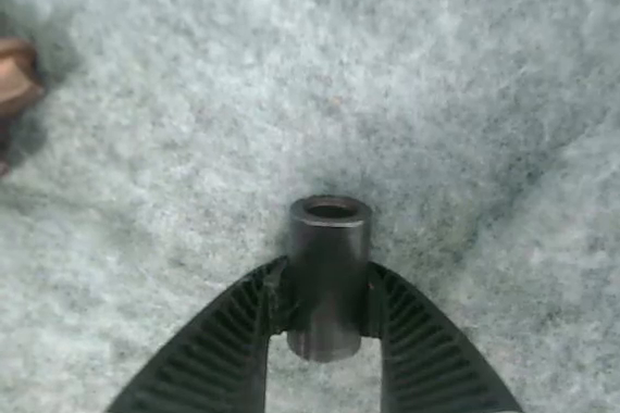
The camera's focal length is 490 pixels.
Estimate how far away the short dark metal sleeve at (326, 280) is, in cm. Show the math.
Real span ≈ 3.7 cm
Endpoints: (322, 361), (331, 196)
Span in the image = sqrt((331 - 322)^2 + (361 - 196)^2) = 165 px
Distance from the camera = focal length * real span / span in the image = 490 * 3.7 / 165 = 11.0 cm
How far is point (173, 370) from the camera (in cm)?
8.6
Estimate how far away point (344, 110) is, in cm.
10.9
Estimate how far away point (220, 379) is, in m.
0.085
